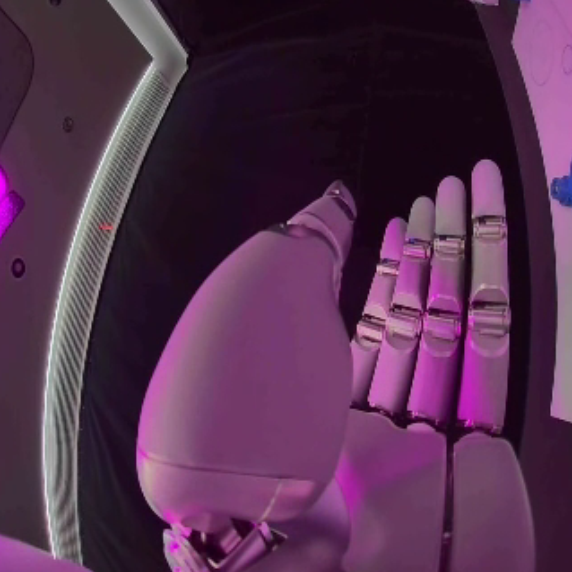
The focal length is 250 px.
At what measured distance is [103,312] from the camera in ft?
3.226

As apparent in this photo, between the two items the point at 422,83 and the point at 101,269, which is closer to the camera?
the point at 422,83

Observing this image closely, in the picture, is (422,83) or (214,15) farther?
(214,15)

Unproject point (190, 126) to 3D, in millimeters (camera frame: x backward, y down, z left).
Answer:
(-1079, -628, 493)

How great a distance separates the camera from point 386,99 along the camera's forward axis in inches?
24.94

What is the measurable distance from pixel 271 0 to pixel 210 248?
3.945 ft

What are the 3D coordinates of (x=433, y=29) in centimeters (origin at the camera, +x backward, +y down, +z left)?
(-60.8, -78.9, -54.1)

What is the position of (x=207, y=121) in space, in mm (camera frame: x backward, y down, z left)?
(-1026, -615, 389)

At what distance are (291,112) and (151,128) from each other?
99.3 centimetres

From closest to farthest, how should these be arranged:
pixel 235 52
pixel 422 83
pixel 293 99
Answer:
pixel 422 83, pixel 293 99, pixel 235 52

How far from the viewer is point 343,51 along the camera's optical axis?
0.768 m

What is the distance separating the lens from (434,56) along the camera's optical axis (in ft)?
1.915

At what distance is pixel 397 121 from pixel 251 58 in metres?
0.862

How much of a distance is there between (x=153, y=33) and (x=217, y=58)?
619mm

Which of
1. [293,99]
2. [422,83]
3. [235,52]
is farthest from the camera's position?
[235,52]

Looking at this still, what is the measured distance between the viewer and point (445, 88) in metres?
0.545

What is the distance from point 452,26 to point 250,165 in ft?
3.010

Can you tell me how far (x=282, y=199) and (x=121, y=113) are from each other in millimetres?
1204

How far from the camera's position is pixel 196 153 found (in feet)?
3.220

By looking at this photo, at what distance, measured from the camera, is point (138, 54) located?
117.5cm

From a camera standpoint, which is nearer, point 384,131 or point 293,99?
point 384,131

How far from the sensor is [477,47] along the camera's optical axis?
19.80 inches

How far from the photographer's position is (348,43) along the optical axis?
0.767m
